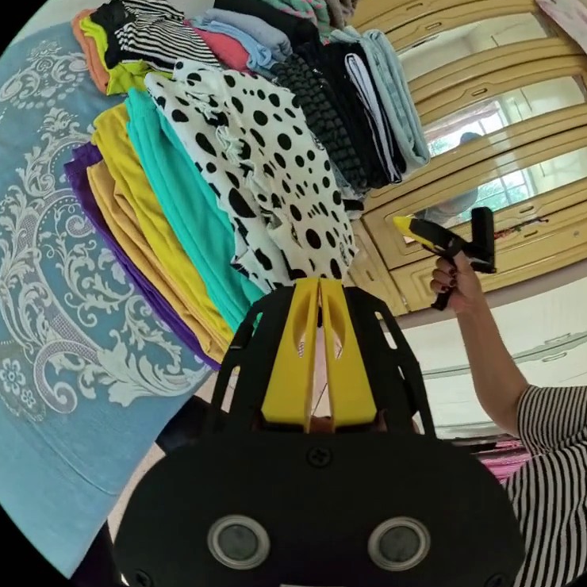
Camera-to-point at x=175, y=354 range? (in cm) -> Approximately 35.3 centimetres.
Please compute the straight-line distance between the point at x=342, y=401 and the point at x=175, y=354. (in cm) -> Approximately 36.9 centimetres.
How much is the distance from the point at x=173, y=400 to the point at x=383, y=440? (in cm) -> Approximately 39.5 centimetres.
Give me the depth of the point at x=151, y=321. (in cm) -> Approximately 33.9 centimetres.
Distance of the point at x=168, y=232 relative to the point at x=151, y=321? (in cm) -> Approximately 15.9 centimetres.
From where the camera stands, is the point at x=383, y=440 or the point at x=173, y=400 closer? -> The point at x=383, y=440.
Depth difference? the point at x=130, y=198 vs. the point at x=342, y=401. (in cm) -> Approximately 18.8 centimetres.
